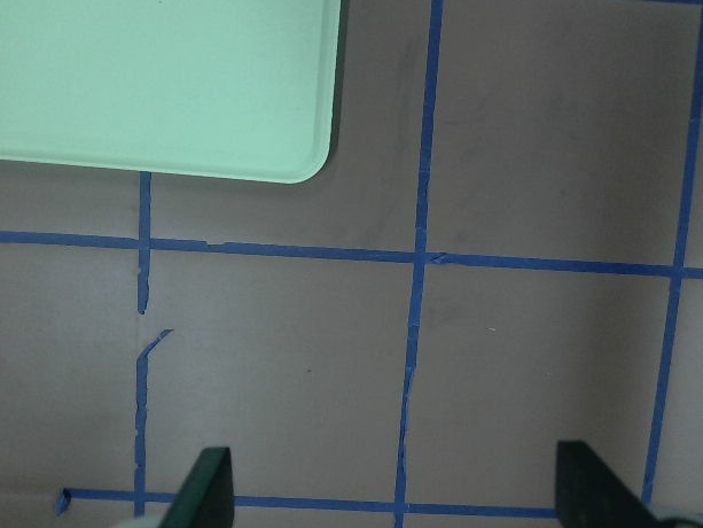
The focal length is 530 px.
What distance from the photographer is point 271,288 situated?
0.47 m

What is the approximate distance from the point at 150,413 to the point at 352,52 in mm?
366

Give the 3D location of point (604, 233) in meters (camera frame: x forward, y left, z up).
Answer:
(0.476, -0.226, 0.027)

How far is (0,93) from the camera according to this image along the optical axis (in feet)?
1.48

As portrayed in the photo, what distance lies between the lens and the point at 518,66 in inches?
18.14

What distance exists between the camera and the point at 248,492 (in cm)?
48.8

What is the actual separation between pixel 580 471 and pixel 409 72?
0.39 meters

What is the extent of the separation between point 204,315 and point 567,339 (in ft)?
1.07

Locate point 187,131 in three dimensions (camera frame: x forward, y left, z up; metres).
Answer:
(0.457, 0.141, 0.114)

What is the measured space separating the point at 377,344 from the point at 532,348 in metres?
0.14

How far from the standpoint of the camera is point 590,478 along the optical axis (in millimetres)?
125

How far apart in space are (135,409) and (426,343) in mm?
268

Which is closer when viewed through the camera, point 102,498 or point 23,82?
point 23,82

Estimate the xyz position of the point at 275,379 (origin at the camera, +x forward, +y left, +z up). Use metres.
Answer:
(0.480, 0.068, -0.104)

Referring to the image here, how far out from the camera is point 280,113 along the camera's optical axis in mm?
457

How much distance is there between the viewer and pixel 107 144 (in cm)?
45.6

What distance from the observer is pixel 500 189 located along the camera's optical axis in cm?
47.0

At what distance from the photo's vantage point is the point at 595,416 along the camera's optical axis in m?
0.49

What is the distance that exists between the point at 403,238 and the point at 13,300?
349mm
